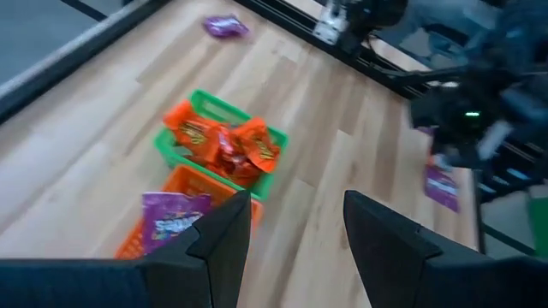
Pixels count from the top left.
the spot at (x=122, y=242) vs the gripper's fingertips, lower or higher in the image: lower
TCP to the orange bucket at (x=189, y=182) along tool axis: 21.7 centimetres
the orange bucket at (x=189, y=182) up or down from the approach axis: down
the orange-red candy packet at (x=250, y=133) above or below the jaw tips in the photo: above
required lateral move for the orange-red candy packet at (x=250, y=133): left
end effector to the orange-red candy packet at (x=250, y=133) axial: 26.8 centimetres
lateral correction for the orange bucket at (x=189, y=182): left
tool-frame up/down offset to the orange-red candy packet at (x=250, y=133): down 4.3 centimetres
